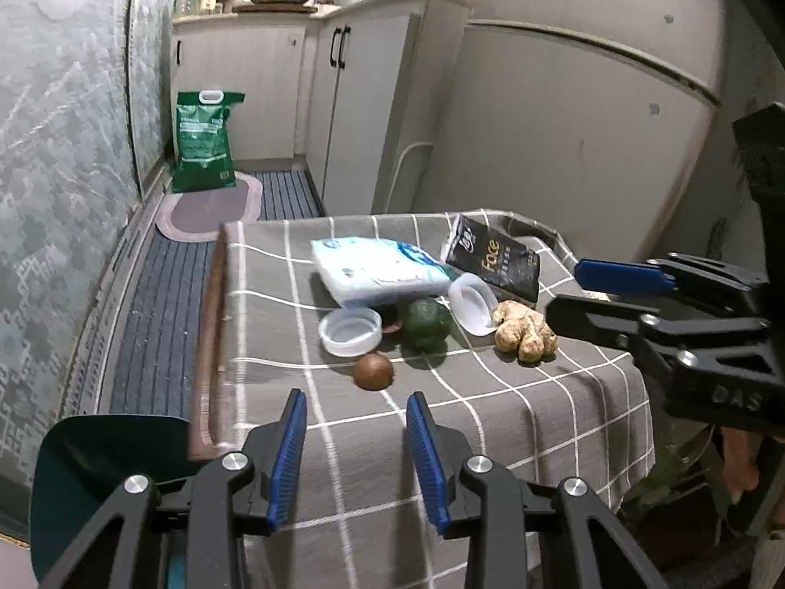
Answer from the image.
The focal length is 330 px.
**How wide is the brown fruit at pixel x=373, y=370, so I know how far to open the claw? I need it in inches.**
approx. 0.7 inches

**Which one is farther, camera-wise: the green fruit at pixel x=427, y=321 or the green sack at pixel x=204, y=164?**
the green sack

